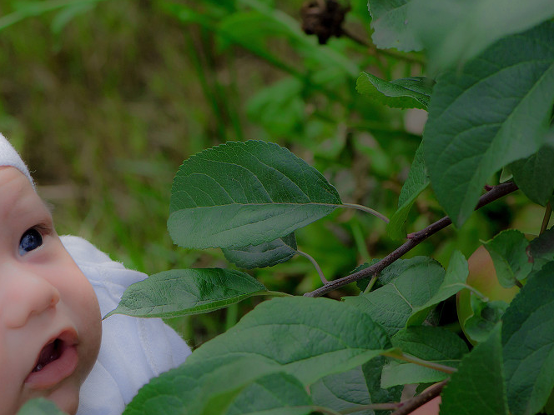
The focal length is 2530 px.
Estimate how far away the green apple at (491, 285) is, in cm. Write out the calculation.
Edge pixels: (460, 325), (506, 287)
True size ≈ 2.6 cm
Size in pixels = √((506 − 460)² + (325 − 287)²) = 60 px
Depth = focal length × true size ÷ size in pixels = 2530 × 2.6 ÷ 60 = 109.6 cm
